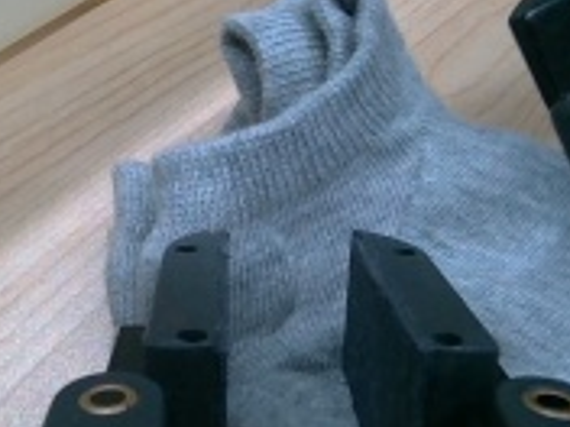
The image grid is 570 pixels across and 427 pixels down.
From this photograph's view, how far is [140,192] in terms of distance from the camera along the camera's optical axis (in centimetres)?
11.2

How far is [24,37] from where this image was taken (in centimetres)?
16.9

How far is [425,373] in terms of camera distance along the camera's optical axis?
70 mm

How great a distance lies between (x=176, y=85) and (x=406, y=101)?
6.5 centimetres

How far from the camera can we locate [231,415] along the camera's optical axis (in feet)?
0.297

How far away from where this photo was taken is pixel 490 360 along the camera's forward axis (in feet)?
0.232

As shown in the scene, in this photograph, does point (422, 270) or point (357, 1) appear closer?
point (422, 270)

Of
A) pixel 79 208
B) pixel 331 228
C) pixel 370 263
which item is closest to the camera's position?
pixel 370 263

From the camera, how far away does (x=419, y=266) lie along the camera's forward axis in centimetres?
8.9

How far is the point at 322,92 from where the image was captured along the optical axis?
10.5 cm

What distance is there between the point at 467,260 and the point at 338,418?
32mm

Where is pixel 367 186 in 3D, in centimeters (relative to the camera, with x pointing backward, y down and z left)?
(-11.4, -0.4, -1.3)

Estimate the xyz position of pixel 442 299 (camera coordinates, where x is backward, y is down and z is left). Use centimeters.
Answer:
(-8.1, 1.0, -1.8)

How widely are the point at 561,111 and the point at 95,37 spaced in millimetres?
110

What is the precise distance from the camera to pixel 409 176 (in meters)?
0.117

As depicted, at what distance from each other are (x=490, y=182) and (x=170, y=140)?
0.226 feet

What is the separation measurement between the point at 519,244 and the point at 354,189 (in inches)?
1.02

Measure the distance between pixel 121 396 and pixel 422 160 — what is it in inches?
2.75

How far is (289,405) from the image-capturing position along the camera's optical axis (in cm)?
9.4

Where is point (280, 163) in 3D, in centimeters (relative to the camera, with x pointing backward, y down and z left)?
(-10.4, -0.7, 0.1)

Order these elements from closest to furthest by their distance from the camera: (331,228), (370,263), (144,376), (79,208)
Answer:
1. (144,376)
2. (370,263)
3. (331,228)
4. (79,208)

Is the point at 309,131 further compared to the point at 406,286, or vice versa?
the point at 309,131
